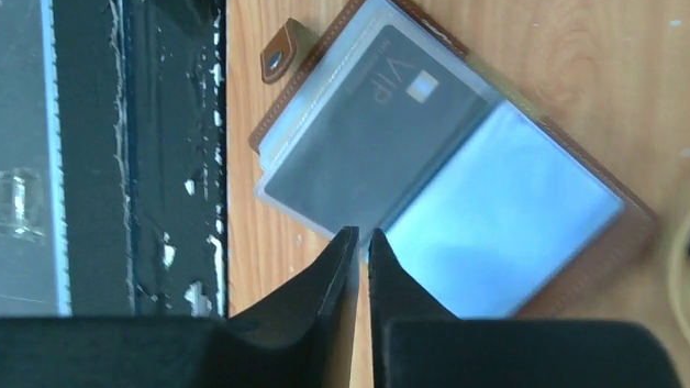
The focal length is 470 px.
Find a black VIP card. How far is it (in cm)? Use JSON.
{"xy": [402, 112], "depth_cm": 19.6}
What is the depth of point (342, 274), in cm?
10.5
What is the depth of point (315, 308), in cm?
8.4
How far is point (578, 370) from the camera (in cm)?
3.1
